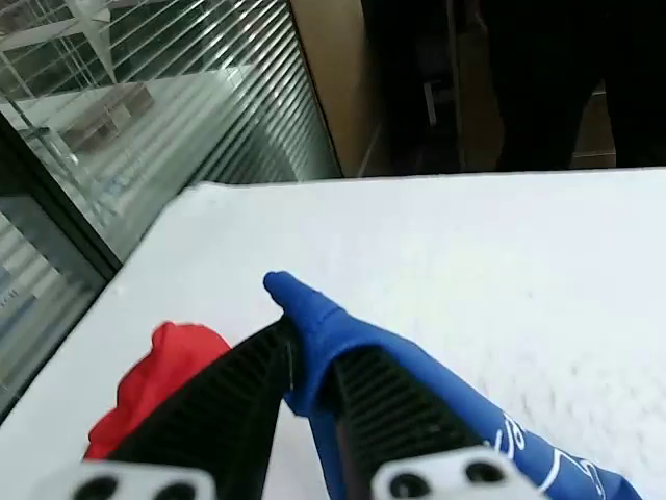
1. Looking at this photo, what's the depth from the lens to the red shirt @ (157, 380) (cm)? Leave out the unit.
42
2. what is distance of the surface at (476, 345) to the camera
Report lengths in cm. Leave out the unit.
43
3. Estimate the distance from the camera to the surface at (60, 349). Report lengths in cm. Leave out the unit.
57
